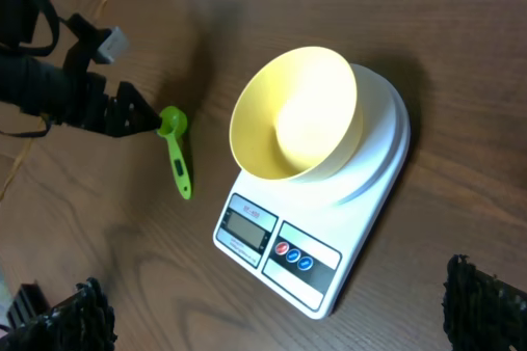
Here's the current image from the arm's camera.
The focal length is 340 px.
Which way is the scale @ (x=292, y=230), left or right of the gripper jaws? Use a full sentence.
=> Compared with the jaws, the scale is off to the right.
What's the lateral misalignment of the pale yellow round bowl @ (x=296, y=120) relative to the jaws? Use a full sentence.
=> Centering the tool tip on the pale yellow round bowl calls for a sideways translation of 2.6 centimeters to the right.
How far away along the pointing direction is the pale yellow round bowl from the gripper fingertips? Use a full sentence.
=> The approach depth from the fingertips to the pale yellow round bowl is about 24.1 centimeters.
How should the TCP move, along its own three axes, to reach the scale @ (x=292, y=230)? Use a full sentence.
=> The fingertips will meet the scale @ (x=292, y=230) after a gripper-frame move of 2.2 centimeters to the right, 9.5 centimeters down and 19.3 centimeters forward.
